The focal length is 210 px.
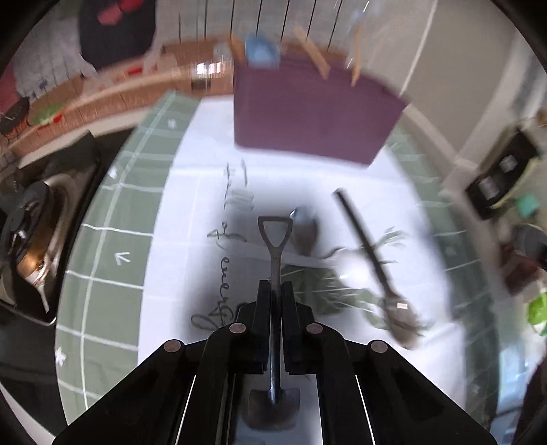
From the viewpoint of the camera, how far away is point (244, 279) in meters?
0.153

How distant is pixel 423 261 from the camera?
181mm

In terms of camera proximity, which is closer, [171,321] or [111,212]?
[171,321]

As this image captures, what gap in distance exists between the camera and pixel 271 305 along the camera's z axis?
0.352 ft

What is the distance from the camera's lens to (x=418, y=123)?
0.285 m

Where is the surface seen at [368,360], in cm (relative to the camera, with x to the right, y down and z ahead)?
(3.4, 4.7, 6.1)

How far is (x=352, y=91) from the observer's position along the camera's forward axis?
0.159 metres

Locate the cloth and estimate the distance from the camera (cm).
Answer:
(191, 212), 17.5 cm

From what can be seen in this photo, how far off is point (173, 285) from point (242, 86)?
18.3 centimetres

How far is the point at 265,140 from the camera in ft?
0.714

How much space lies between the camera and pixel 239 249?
16.5 centimetres

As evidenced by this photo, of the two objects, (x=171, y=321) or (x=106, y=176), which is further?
(x=106, y=176)

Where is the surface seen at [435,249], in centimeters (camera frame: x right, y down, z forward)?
(18.6, 2.0, 19.1)

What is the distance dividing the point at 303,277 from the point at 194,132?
218mm

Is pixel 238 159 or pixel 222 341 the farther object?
pixel 238 159

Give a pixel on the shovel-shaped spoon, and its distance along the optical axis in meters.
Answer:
[274,246], 0.157 meters

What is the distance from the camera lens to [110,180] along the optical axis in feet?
0.544

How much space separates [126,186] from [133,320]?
5.09 inches

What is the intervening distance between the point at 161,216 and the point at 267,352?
0.150 m
